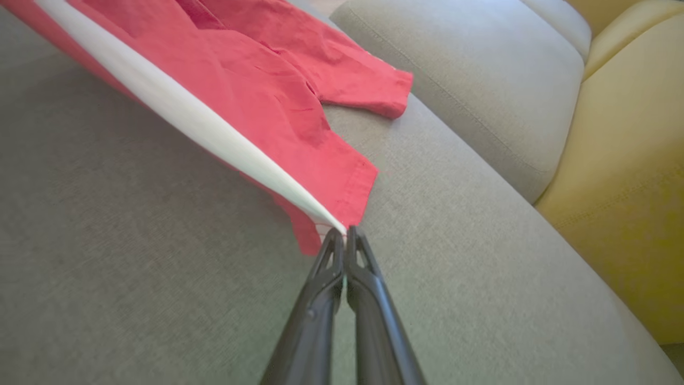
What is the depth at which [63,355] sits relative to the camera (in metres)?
0.125

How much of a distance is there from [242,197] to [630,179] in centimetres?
51.6

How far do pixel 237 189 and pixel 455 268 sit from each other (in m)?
0.179

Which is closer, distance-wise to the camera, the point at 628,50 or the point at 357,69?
the point at 357,69

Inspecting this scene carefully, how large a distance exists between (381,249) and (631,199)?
41.5 cm

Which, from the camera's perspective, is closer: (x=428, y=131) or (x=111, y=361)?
(x=111, y=361)

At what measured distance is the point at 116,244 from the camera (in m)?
0.150

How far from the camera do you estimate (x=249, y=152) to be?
0.339 ft

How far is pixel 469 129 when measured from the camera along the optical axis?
478 millimetres

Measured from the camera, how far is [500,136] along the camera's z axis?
0.470m

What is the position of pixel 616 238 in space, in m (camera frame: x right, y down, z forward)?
(0.415, 0.036, 0.381)

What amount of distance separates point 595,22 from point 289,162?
8.979ft

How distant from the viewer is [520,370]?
0.193 m

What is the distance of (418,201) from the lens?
23.6cm

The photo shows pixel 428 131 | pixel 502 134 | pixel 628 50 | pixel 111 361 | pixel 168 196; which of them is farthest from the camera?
pixel 628 50

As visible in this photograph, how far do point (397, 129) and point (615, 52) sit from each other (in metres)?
1.442

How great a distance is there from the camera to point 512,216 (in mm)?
286

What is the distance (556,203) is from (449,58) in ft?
1.096

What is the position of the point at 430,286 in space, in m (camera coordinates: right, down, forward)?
(0.067, 0.055, 0.198)

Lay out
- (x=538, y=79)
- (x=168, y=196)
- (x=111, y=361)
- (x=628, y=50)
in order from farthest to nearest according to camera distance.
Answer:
1. (x=628, y=50)
2. (x=538, y=79)
3. (x=168, y=196)
4. (x=111, y=361)

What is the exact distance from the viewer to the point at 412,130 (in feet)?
0.962

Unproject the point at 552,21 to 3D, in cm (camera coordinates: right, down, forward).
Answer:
(97.2, -89.4, 116.1)

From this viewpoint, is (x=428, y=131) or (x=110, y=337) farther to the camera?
(x=428, y=131)
